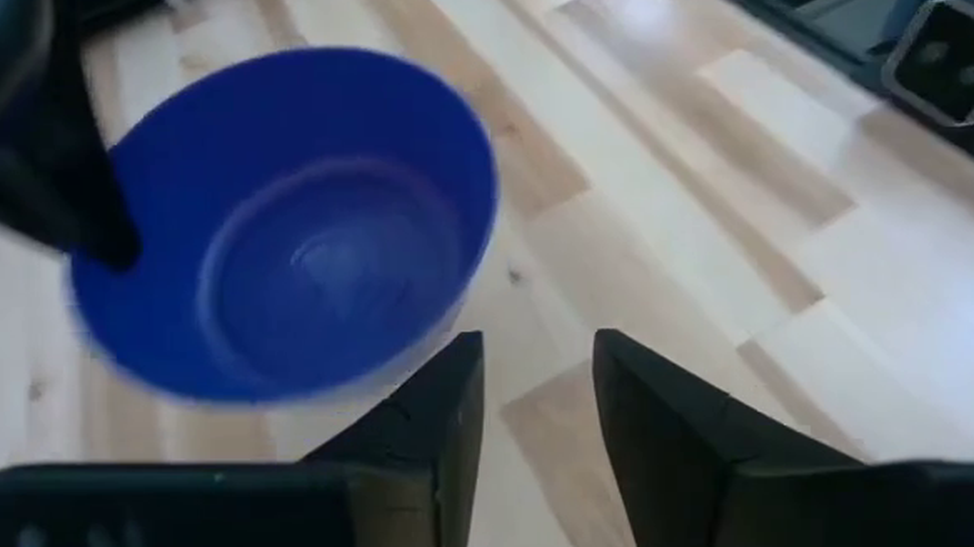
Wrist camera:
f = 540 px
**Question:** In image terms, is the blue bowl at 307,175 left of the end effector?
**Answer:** Yes.

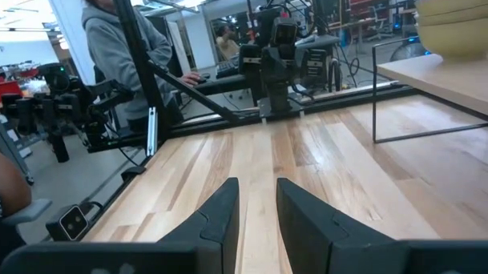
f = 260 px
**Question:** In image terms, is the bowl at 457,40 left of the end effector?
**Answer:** No.

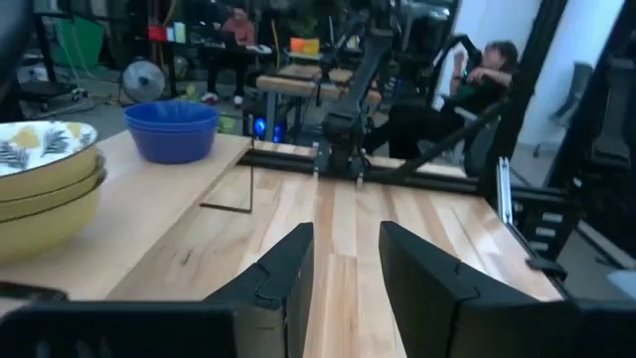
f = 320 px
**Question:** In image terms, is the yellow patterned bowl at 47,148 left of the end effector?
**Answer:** Yes.

